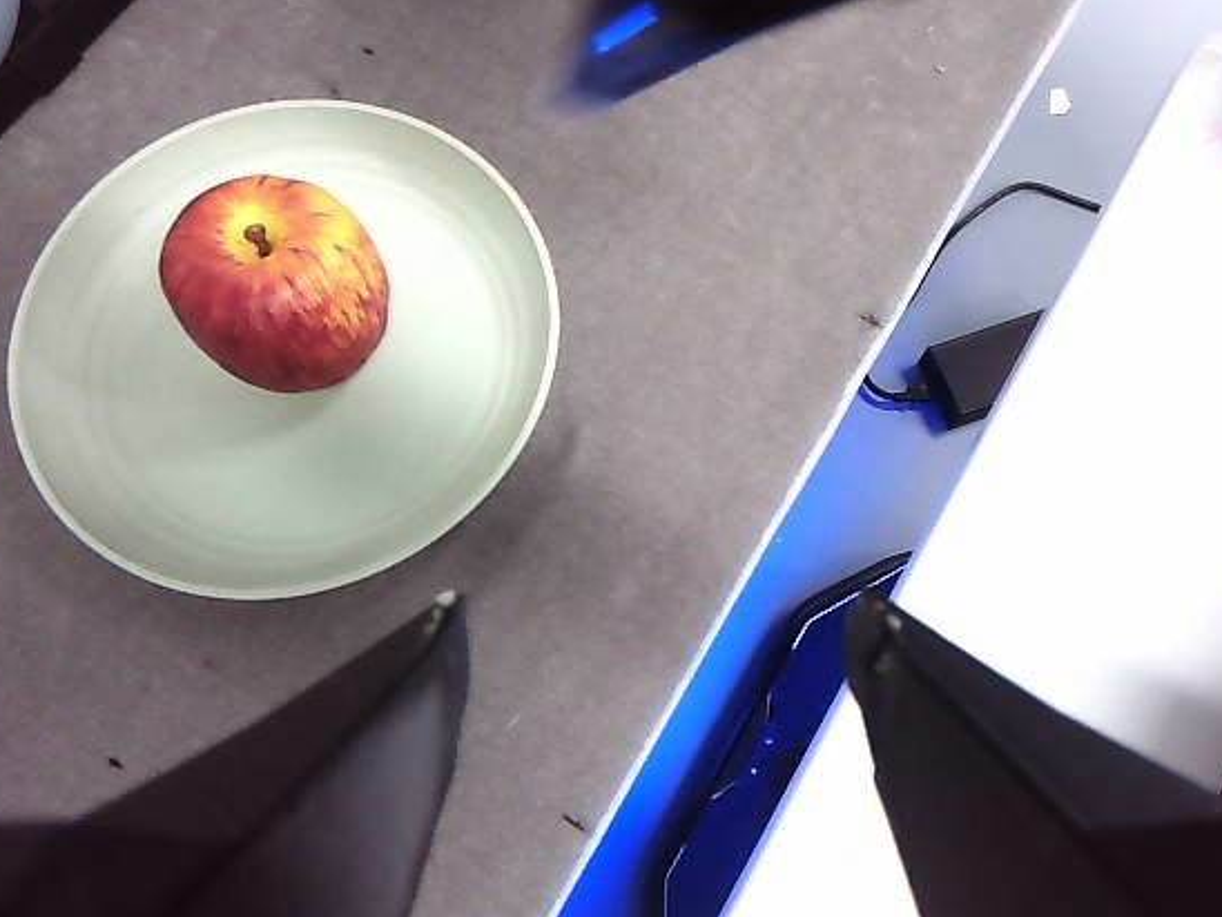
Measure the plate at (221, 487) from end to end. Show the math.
True size ≈ 20.0 cm
Edges: (31, 474), (534, 223)
Apparent size = √((534 - 31)² + (474 - 223)²) = 562 px
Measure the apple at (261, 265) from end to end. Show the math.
True size ≈ 7.9 cm
Edges: (195, 199), (360, 365)
Apparent size = √((360 - 195)² + (365 - 199)²) = 234 px
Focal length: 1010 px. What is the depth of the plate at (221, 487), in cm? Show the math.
Distance from the camera = focal length · true size / apparent size = 1010 · 20.0 / 562 = 35.9 cm
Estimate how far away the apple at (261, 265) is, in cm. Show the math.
Distance from the camera = focal length · true size / apparent size = 1010 · 7.9 / 234 = 34.1 cm
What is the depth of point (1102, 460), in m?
0.38
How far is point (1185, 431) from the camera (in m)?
0.39
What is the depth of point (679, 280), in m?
0.41
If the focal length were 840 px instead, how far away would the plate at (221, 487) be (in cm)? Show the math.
Distance from the camera = focal length · true size / apparent size = 840 · 20.0 / 562 = 29.9 cm
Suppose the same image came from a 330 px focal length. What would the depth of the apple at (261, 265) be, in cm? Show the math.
Distance from the camera = focal length · true size / apparent size = 330 · 7.9 / 234 = 11.1 cm
